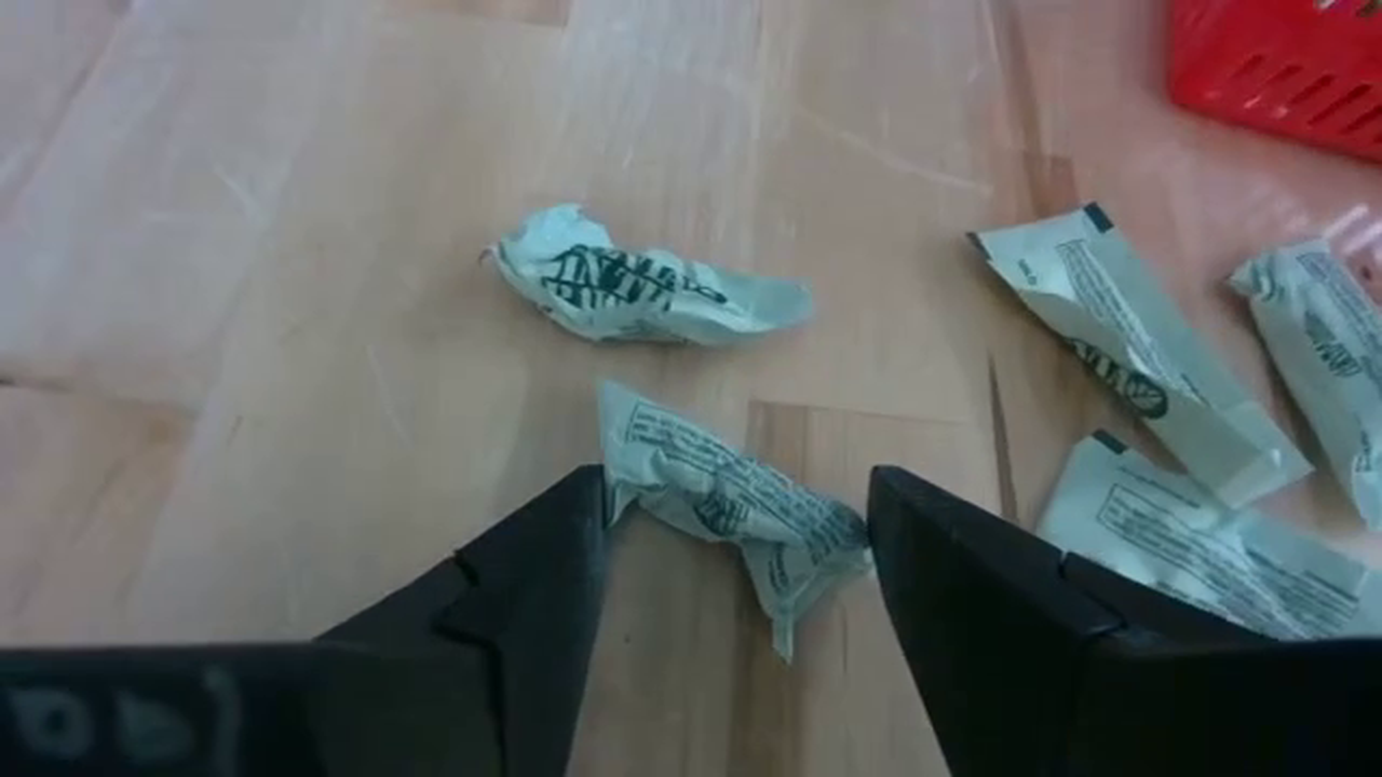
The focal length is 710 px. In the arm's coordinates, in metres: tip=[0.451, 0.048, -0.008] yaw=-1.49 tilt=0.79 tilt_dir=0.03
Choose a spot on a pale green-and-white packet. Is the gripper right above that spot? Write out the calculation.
Pale green-and-white packet: pixel (620, 294)
Where the gripper would land: (754, 505)
Offset right in the picture ≈ -0.021 m
Offset up in the picture ≈ 0.034 m
Picture right, in the arm's axes = (cos(yaw), sin(yaw)) = (cos(-1.49), sin(-1.49)) = (0.081, -0.997)
Picture up, in the arm's axes = (-sin(yaw), cos(yaw)) = (0.997, 0.081)
Move = offset right · picture right + offset up · picture up = -0.021 · (0.081, -0.997) + 0.034 · (0.997, 0.081) = (0.032, 0.024) m
New position = tip + move = (0.451, 0.048) + (0.032, 0.024) = (0.483, 0.072) m
Length of the move = √(0.032² + 0.024²) = 0.040 m
Lined up (within 0.02 m)? 0.040 ≥ 0.02, so no
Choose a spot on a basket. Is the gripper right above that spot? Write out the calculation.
Basket: pixel (1275, 57)
Where the gripper would land: (754, 505)
Offset right in the picture ≈ 0.104 m
Offset up in the picture ≈ 0.088 m
Picture right, in the arm's axes = (cos(yaw), sin(yaw)) = (cos(-1.49), sin(-1.49)) = (0.081, -0.997)
Picture up, in the arm's axes = (-sin(yaw), cos(yaw)) = (0.997, 0.081)
Move = offset right · picture right + offset up · picture up = 0.104 · (0.081, -0.997) + 0.088 · (0.997, 0.081) = (0.096, -0.097) m
New position = tip + move = (0.451, 0.048) + (0.096, -0.097) = (0.547, -0.049) m
Length of the move = √(0.096² + (-0.097)²) = 0.136 m
Lined up (within 0.02 m)? 0.136 ≥ 0.02, so no
